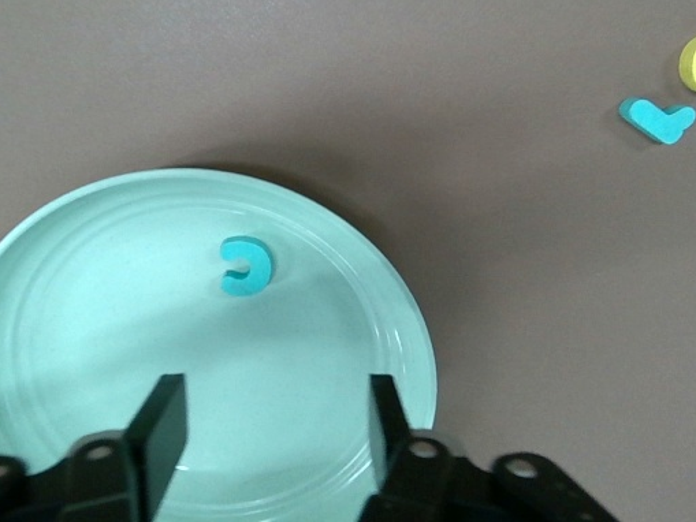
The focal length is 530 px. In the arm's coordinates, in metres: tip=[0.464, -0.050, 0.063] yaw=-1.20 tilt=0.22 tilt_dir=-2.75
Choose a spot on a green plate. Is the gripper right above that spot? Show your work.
Green plate: pixel (100, 297)
Where the gripper would land: (284, 296)
Offset right in the image ≈ -0.079 m
Offset up in the image ≈ 0.001 m
Image right, in the arm's axes = (cos(yaw), sin(yaw)) = (cos(-1.20), sin(-1.20)) = (0.362, -0.932)
Image up, in the arm's axes = (-sin(yaw), cos(yaw)) = (0.932, 0.362)
Move = offset right × image right + offset up × image up = -0.079 × (0.362, -0.932) + 0.001 × (0.932, 0.362) = (-0.028, 0.074) m
Target = tip + move = (0.464, -0.050) + (-0.028, 0.074) = (0.436, 0.024) m
Distance to move = √((-0.028)² + 0.074²) = 0.079 m
Lined up (within 0.02 m)? 0.079 ≥ 0.02, so no
